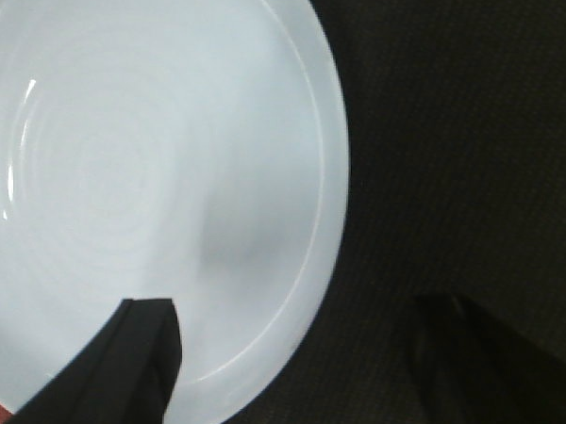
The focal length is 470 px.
Q: Which one is less deep in the scene, the surface at (21,196) or the surface at (430,122)?
A: the surface at (430,122)
B: the surface at (21,196)
A: A
Q: How far away from the viewer does the surface at (483,173) sit?
A: 4.9 in
B: 9.3 in
A: A
Q: I'm wondering how far the surface at (513,391) is from the surface at (275,17).
A: 1.4 in
B: 4.2 in
C: 7.2 in
D: 2.4 in
A: B
Q: Tell me how far it is between the surface at (553,212) and the surface at (430,122).
A: 1.5 in
B: 3.0 in
A: A
Q: Tell me how far it is between the surface at (483,173) and the surface at (387,44).
A: 1.8 in
B: 0.8 in
C: 3.8 in
A: A
Q: Tell me which of the surface at (275,17) and the surface at (513,391) is more distant from the lens.
A: the surface at (513,391)
B: the surface at (275,17)
A: B
Q: The surface at (387,44) — depth?
A: 21.9 in
B: 5.2 in
C: 2.5 in
D: 10.7 in
A: B
